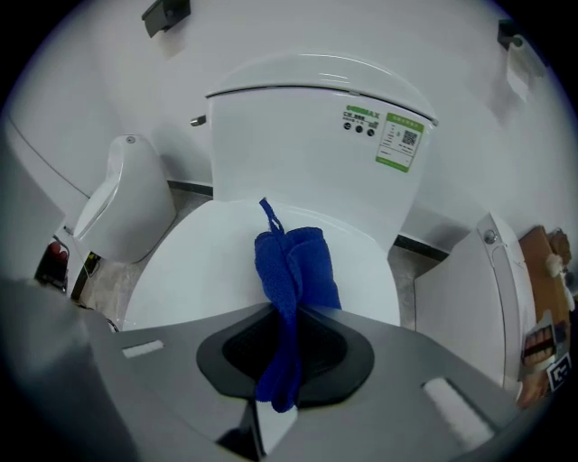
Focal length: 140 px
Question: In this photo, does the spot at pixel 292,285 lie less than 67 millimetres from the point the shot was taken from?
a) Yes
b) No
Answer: b) No

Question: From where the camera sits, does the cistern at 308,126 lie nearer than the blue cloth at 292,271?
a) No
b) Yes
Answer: a) No

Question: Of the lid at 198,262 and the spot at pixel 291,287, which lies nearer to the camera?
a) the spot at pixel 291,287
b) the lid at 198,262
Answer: a) the spot at pixel 291,287

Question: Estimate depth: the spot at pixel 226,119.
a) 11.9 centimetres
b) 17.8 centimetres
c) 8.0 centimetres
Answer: b) 17.8 centimetres

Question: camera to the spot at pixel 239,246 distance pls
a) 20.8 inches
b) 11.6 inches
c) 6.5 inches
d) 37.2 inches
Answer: c) 6.5 inches

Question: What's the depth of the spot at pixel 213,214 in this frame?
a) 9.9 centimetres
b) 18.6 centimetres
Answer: b) 18.6 centimetres

